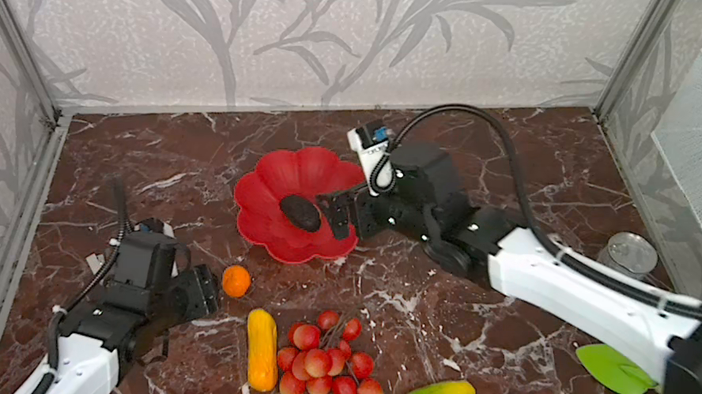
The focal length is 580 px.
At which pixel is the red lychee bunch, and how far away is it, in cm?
(320, 361), 81.1 cm
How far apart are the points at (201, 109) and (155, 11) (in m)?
0.246
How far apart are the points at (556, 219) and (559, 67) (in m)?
0.342
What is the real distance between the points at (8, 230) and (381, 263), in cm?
70.7
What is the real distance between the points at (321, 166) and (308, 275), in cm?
22.4
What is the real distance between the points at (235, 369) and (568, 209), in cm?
67.1
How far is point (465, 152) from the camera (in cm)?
117.7
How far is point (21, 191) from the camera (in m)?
1.168
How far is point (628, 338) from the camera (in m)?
0.487
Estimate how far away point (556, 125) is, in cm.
122.3
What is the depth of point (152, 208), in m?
1.082
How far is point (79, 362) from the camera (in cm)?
54.9
